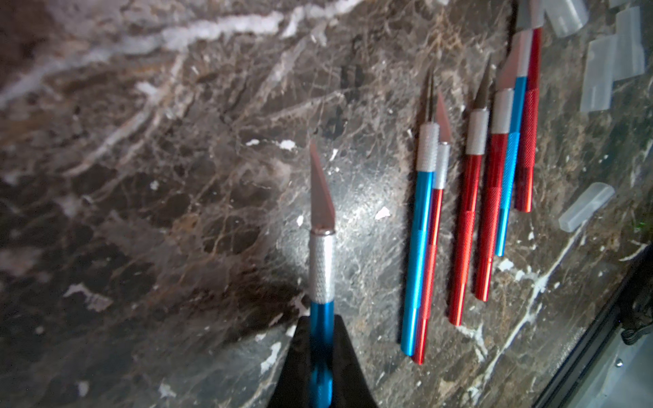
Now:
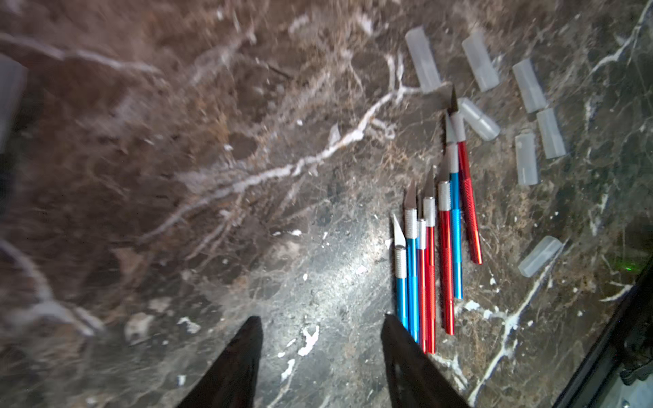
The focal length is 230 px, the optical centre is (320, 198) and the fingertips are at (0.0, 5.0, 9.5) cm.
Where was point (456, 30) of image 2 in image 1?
out of view
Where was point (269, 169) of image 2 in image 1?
[238, 14]
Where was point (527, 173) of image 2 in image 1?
[599, 92]
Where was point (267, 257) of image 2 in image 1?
[235, 184]
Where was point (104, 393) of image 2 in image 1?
out of view
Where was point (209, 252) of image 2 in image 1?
[118, 164]
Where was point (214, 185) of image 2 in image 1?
[119, 23]
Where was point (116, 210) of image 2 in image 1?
out of view
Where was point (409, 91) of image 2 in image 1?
out of view
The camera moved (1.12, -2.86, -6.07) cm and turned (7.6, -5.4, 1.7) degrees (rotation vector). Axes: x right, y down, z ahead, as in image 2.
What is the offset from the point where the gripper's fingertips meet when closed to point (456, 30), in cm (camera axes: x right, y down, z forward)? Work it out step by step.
Same point in image 1: out of view, so can't triangulate
Depth ≈ 18.0 cm
Right of the camera ≈ 10.7 cm
Down from the camera ≈ -12.4 cm
Offset = (right, down, depth) − fingertips = (10.7, -12.4, 18.0) − (0.0, 5.0, 9.5) = (10.7, -17.4, 8.5) cm
Between the fingers? no
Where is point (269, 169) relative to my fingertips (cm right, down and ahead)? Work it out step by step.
Same point in image 1: (238, 14)
Lens distortion: small
With the camera's turn undone = (238, 14) rotated by (-7.6, 5.4, -1.7) degrees = (263, 65)
Disparity in y = 65 − 169 = -104 px
Pixels from centre = 65 − 198 = -133 px
Depth = (focal length × move down − pixels from centre × move ahead) / disparity = (230 × (-2.86) − (-133) × (-6.07)) / (-104) = (-657.8 − 807.31) / (-104) = -1465.11 / (-104) = 14.1 cm
Right of the camera = (x − centre x) × depth / focal length = (269 − 320) × 14.1 / 230 = -3.1 cm
Down from the camera = (y − centre y) × depth / focal length = (169 − 198) × 14.1 / 230 = -1.8 cm
Offset = (right, down, depth) − fingertips = (-3.1, -1.8, 14.1) − (0.0, 5.0, 9.5) = (-3.1, -6.8, 4.6) cm
Between the fingers? no
